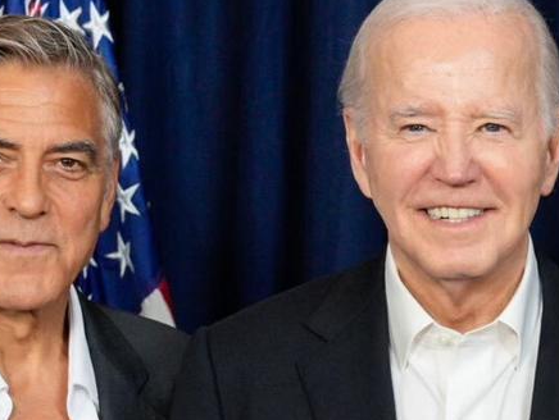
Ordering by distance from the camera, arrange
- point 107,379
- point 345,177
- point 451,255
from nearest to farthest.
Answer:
point 451,255
point 107,379
point 345,177

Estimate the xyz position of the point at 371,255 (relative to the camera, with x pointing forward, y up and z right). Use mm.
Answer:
(3666, -101, 203)

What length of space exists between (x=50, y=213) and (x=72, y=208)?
41 millimetres

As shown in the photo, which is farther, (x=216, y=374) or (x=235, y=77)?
(x=235, y=77)

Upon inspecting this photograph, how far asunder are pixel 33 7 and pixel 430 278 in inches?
54.1

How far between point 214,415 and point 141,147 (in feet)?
4.77

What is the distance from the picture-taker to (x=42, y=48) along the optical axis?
8.90 ft

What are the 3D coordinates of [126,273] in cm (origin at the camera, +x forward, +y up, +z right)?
(351, -13, -33)

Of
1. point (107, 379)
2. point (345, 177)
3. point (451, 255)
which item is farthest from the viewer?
point (345, 177)

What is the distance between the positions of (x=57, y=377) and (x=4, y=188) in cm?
35

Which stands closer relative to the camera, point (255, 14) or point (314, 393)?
point (314, 393)

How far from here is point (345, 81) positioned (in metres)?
2.53

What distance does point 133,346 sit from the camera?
2.90 meters

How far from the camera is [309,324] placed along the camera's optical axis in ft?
8.17

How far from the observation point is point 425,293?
245 centimetres

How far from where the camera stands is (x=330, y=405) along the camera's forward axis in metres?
2.40

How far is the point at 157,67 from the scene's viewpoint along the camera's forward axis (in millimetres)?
3756

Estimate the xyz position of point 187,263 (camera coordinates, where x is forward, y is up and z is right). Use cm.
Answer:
(378, -12, -21)

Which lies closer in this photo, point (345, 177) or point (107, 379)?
point (107, 379)

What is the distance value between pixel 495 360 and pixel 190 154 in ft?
4.82

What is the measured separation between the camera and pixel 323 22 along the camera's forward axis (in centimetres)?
361

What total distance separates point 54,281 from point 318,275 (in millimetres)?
1128

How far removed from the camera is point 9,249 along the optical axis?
2.63 m
